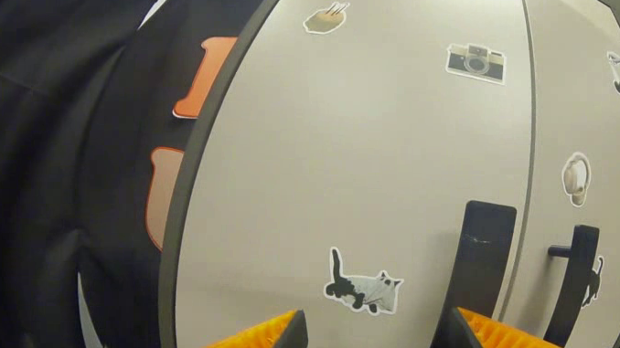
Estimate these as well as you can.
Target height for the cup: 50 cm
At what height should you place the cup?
I should place the cup at a height of 50 cm.
The point at (240,15) vs the pale cabinet at (364,140): how much deeper into the scene is the first?
23 inches
From the camera, how far is the point at (406,238)?
8 inches
closer one? the point at (134,184) / the point at (438,67)
the point at (438,67)
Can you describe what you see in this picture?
I see a pale cabinet with dark handles and stickers of a cat, a camera and other things, next to black fabric with orange shapes on it, and the tips of my gripper at the bottom.
For this image, is the point at (249,340) less than 2.1 inches away from the camera?
no
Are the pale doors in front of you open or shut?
They look shut
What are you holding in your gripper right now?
Nothing
